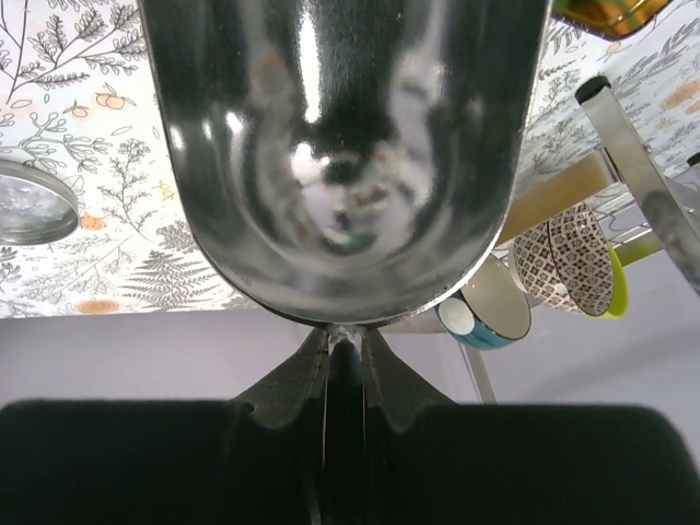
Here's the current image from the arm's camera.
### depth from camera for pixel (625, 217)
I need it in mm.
~571 millimetres

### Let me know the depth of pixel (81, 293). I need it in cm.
~42.4 centimetres

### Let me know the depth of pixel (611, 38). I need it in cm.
~20.2 centimetres

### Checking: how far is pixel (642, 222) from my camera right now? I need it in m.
~0.557 metres

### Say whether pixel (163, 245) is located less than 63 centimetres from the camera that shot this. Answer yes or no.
Yes

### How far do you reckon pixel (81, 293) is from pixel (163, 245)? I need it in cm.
~12.1 centimetres

